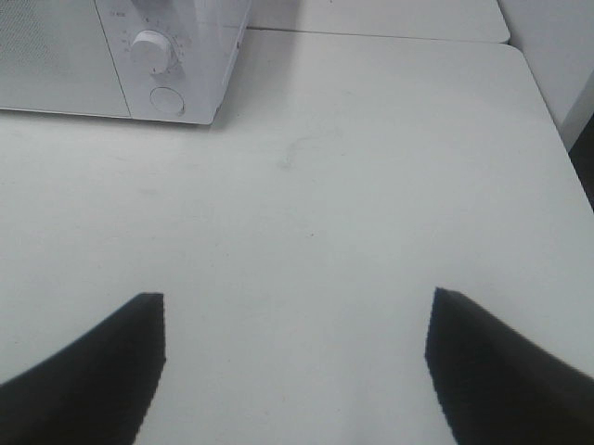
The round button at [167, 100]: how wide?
1.4 inches
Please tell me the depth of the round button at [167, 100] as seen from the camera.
19.7 inches
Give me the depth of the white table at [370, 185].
19.3 inches
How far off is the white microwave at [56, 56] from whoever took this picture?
18.7 inches
